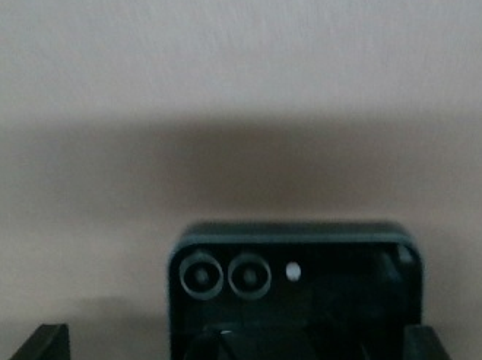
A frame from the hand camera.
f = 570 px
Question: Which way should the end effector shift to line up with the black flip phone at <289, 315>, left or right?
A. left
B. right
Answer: B. right

